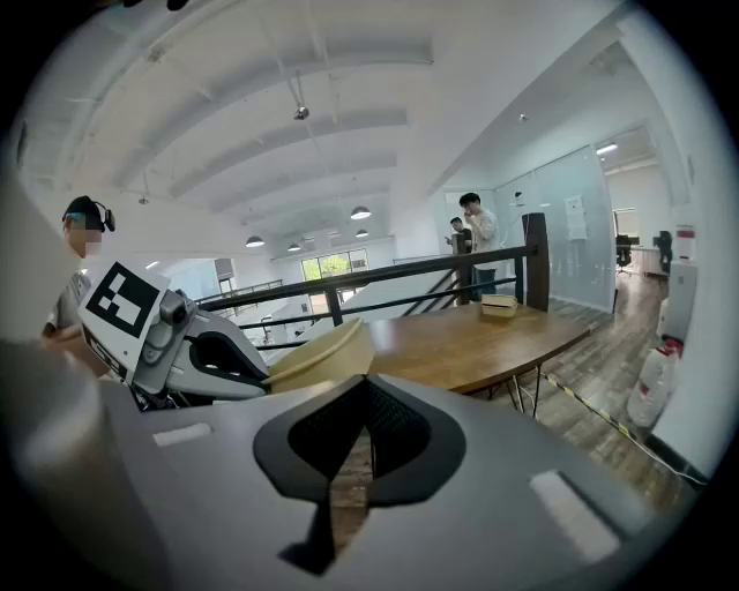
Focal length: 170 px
What's the camera depth reading for the spot at pixel column 346, row 180?
A) 9.08 m
B) 19.14 m
C) 4.31 m
D) 2.04 m
Answer: C) 4.31 m
Estimate the distance that separates the table at pixel column 472, row 337 and the spot at pixel column 270, row 216.
A) 3.23 m
B) 6.43 m
Answer: B) 6.43 m
Give the depth of the table at pixel column 472, row 337 relative to the camera.
A) 0.28 m
B) 0.59 m
C) 0.40 m
D) 0.87 m
Answer: B) 0.59 m
Camera-to-spot at pixel column 389, row 251 range?
A) 16.60 m
B) 5.87 m
C) 9.87 m
D) 27.91 m
Answer: B) 5.87 m
